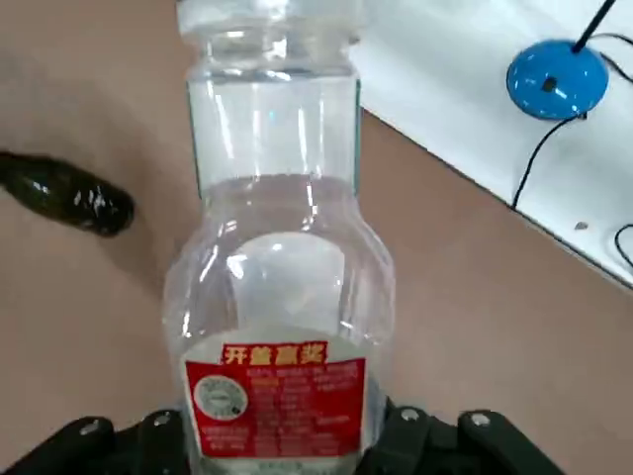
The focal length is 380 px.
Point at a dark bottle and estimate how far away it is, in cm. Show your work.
Position in the image: (64, 193)
Endpoints: (53, 218), (73, 166)
Span in pixels = sqrt((73 - 53)^2 + (218 - 166)^2) = 56 px
Real span ≈ 7.6 cm
Depth = focal length * real span / span in pixels = 380 * 7.6 / 56 = 51.6 cm
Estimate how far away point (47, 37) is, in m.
0.76
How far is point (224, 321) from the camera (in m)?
0.11
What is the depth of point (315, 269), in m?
0.11
